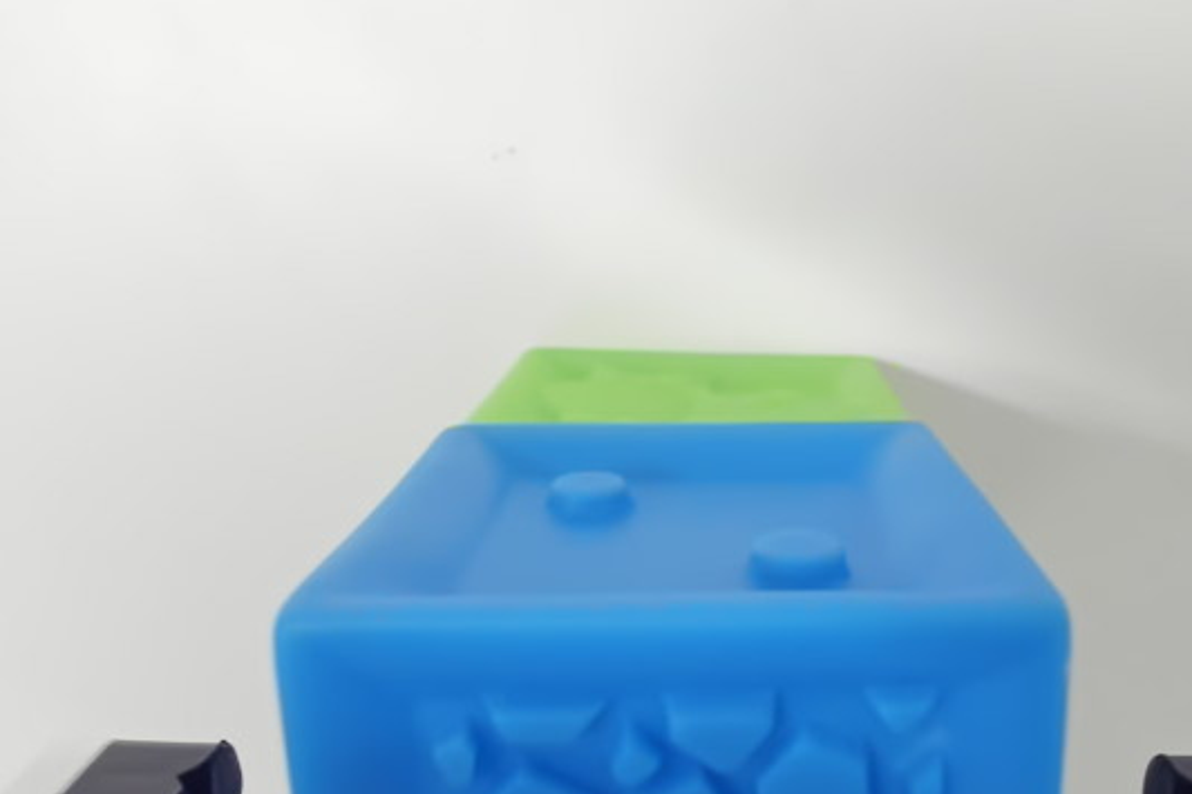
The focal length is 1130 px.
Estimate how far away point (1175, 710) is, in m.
0.190
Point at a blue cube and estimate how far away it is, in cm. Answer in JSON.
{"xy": [676, 719], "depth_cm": 7.9}
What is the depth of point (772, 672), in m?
0.078
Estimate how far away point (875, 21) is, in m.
0.158
